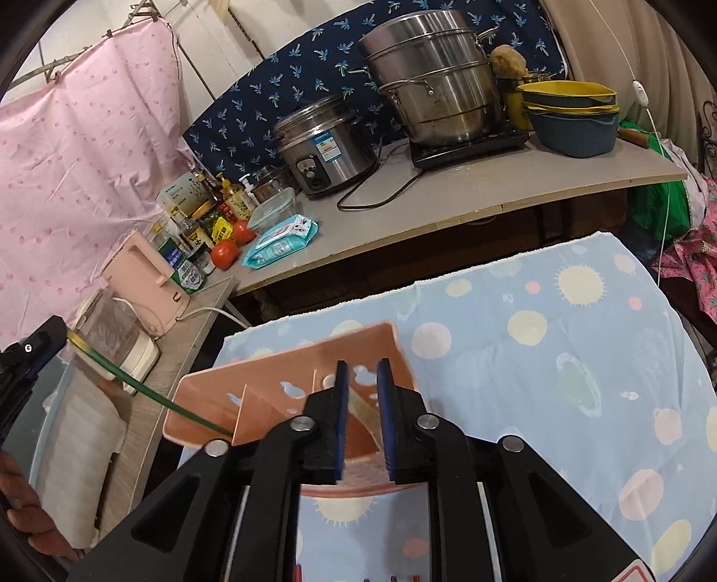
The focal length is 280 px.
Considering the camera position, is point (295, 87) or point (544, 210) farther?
point (295, 87)

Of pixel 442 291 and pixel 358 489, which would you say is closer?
pixel 358 489

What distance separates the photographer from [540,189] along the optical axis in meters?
0.361

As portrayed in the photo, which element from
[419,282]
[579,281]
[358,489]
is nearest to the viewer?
[358,489]

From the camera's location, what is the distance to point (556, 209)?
0.468 metres

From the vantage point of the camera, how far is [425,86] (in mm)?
424

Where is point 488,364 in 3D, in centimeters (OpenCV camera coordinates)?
(12.4, 6.2, 24.6)

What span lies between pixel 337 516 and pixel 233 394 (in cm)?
14.6

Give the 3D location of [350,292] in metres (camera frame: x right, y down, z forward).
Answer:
(-0.024, -0.022, 0.687)

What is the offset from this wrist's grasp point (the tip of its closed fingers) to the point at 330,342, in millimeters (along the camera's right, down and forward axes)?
(-19, -12, 32)

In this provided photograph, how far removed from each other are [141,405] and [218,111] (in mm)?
1022

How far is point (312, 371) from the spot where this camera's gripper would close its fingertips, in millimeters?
61

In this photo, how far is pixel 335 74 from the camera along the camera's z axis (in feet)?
2.229

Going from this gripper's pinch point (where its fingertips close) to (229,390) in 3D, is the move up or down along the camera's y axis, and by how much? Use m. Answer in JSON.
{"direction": "down", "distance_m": 0.037}

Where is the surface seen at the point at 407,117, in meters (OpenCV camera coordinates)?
(0.107, -0.415, 0.526)

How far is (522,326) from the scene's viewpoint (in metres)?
0.254

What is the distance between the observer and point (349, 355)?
167mm

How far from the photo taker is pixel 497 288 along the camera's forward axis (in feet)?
0.993

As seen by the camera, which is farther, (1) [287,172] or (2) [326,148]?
(1) [287,172]

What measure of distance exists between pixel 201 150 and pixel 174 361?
93.7cm

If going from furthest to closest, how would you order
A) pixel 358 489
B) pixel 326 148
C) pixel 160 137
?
pixel 160 137 → pixel 326 148 → pixel 358 489

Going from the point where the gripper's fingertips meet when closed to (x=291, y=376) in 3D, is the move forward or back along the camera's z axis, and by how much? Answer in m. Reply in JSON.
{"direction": "forward", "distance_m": 0.055}

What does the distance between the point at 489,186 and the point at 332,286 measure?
42.6cm

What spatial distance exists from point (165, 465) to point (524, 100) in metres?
0.974

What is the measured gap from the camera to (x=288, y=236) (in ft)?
1.837

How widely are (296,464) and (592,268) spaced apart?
0.364m

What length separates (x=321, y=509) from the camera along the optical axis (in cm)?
20.6
